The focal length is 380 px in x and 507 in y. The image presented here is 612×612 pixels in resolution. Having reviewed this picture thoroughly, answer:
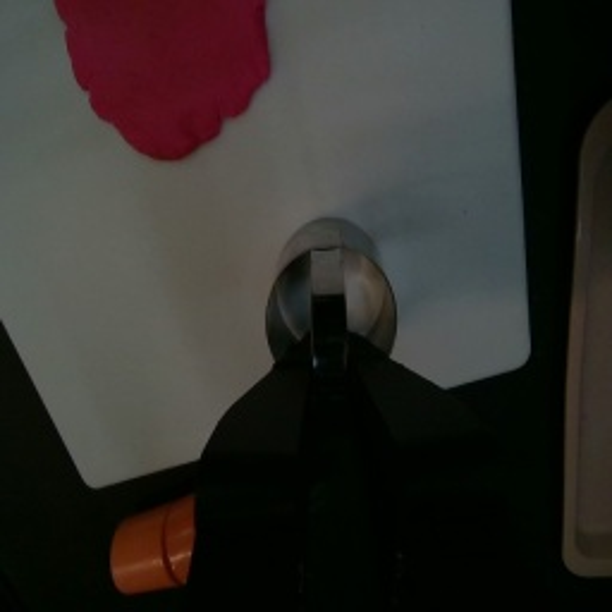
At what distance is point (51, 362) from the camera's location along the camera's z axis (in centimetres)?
21.1

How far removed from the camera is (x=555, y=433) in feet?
0.704

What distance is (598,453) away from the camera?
0.709 ft

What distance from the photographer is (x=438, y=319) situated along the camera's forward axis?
19.3 cm

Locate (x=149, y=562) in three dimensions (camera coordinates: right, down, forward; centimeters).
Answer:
(-9.5, 11.7, 22.5)

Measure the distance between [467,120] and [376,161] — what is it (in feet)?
0.132

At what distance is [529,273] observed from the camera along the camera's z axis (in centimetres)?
18.3

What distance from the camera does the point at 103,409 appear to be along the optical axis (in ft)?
0.724

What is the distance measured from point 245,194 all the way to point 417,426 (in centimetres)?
12.5

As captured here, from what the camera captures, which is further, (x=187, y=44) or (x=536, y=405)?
(x=536, y=405)

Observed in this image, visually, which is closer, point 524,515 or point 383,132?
point 383,132

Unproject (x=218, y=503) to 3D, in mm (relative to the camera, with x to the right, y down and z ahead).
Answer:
(-16, 28, 70)

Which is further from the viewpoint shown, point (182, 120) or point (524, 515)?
point (524, 515)

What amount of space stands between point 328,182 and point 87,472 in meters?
0.204

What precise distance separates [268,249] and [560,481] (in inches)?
8.06

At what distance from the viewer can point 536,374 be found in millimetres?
202

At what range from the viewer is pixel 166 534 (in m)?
0.226
